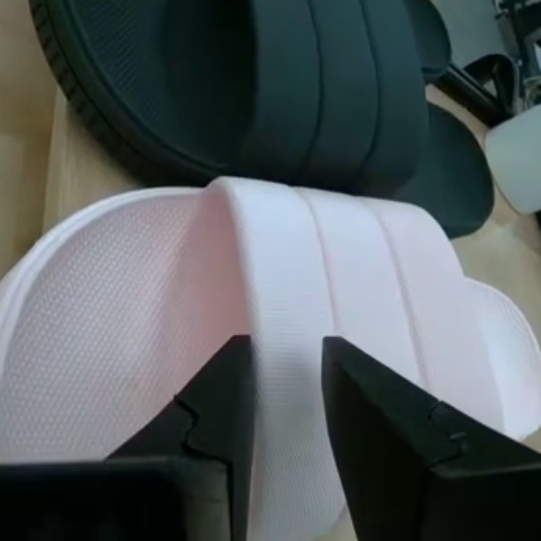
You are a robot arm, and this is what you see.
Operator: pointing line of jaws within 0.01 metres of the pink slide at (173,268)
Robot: No
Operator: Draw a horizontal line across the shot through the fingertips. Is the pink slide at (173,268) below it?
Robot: No
